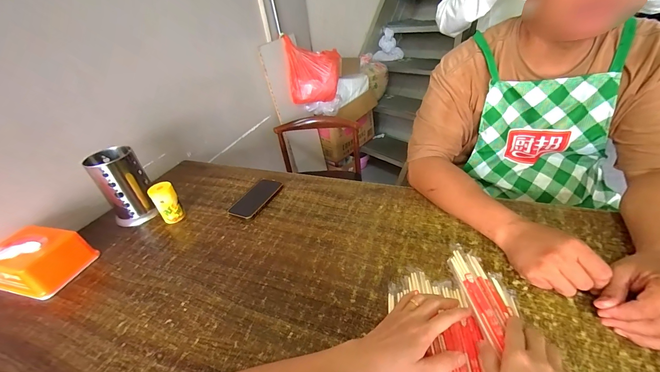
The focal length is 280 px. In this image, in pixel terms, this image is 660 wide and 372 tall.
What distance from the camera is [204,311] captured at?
44.8 cm

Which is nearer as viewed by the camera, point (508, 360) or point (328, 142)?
point (508, 360)

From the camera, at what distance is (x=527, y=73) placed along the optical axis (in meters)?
0.577

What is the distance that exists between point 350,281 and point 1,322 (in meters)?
0.576

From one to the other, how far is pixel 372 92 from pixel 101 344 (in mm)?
1693

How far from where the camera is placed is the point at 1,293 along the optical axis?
0.491m

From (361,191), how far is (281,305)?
0.322 meters

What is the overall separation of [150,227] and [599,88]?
979 millimetres

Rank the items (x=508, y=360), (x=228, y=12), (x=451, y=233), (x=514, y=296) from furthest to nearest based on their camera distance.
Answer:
(x=228, y=12), (x=451, y=233), (x=514, y=296), (x=508, y=360)

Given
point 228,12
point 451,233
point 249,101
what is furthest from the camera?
point 249,101

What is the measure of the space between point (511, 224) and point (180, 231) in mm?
644

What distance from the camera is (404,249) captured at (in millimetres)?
508

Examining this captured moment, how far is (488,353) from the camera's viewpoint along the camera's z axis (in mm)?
310

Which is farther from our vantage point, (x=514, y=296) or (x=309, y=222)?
(x=309, y=222)

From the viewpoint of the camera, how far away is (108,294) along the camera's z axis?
1.594 feet

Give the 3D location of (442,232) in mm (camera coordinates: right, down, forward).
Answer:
(215, 88, 530)

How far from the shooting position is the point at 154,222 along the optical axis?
64.5 cm

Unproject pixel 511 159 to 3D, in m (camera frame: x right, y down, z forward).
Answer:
(0.434, -0.064, 0.666)

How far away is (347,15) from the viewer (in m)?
1.835

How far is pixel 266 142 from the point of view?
4.402ft

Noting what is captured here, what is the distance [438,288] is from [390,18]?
83.45 inches

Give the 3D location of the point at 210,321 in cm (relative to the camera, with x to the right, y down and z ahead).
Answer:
(-18.4, 20.8, 43.0)

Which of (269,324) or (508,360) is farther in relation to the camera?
(269,324)
